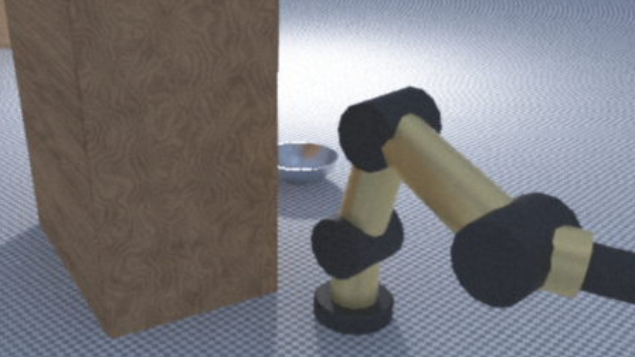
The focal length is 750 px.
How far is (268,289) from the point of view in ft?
4.204

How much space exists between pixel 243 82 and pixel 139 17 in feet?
0.615

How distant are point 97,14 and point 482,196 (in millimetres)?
533

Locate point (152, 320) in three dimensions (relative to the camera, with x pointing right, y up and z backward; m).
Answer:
(-0.266, -0.229, -1.174)

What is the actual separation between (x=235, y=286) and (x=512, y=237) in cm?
57.8

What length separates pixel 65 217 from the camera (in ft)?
4.066

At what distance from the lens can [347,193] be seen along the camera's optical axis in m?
1.121

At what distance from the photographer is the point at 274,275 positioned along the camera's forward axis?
1.277 meters

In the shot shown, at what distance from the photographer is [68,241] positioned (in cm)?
126.2

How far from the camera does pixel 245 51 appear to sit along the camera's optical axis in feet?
3.603

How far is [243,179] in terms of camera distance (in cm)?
117.3

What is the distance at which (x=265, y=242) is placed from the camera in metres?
1.242

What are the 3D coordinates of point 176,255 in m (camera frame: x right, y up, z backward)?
(-0.222, -0.121, -1.155)
